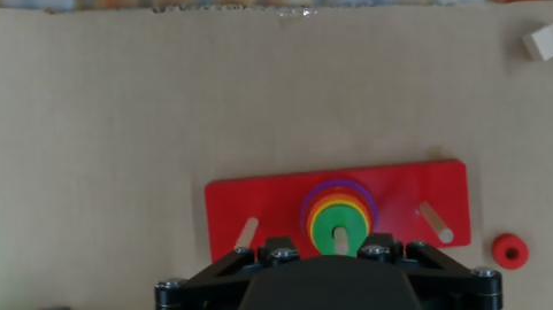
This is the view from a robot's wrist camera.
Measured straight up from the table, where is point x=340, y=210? Its height is 5 cm.
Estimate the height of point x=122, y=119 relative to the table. It's 0 cm up.
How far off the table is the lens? It's 36 cm up.
